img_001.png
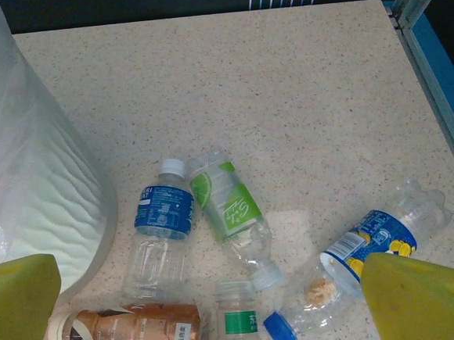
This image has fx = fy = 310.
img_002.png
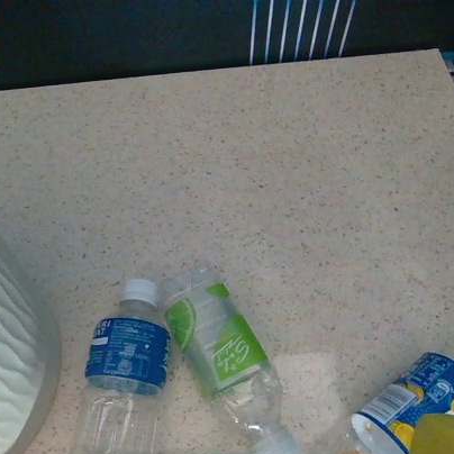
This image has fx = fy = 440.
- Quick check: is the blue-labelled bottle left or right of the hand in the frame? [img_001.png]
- Left.
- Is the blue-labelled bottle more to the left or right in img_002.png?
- Left.
